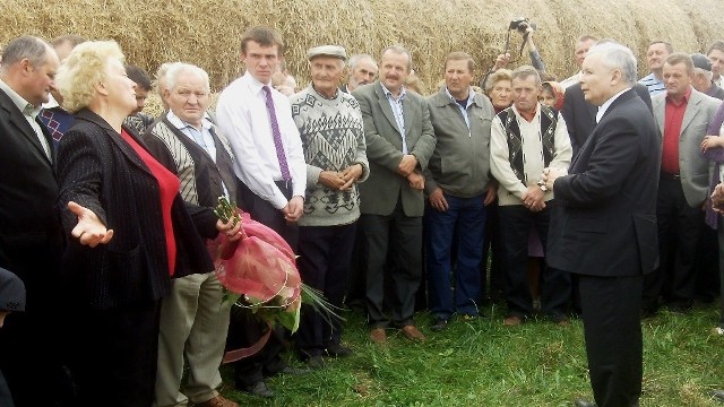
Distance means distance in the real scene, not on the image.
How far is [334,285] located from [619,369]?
83.9 inches

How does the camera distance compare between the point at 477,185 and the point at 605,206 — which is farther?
the point at 477,185

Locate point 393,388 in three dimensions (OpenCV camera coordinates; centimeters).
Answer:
(20, 121, 509)

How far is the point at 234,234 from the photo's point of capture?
4117 mm

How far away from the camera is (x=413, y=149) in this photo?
6.11 metres

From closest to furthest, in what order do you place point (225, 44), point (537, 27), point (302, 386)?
point (302, 386)
point (225, 44)
point (537, 27)

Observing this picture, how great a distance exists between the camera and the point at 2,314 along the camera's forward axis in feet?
9.25

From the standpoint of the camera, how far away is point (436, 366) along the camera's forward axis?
18.1ft

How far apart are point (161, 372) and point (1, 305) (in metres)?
1.55

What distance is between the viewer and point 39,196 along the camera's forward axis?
3.86m

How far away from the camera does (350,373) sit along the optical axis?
5285 mm

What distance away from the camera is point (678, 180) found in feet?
22.0

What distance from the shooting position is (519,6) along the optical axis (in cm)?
1474

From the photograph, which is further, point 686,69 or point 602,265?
point 686,69

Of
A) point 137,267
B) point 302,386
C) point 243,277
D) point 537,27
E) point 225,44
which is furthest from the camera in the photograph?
point 537,27

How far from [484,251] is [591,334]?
2.46 meters

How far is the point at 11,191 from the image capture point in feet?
12.4

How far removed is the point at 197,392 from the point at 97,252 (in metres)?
1.53

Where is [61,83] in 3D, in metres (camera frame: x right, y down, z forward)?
(-1.35, -0.54, 3.50)

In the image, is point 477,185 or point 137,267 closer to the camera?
point 137,267

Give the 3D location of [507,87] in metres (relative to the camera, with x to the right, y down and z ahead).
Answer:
(1.32, -1.05, 7.07)

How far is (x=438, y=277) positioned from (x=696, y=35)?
17768mm

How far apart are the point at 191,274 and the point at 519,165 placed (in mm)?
3419
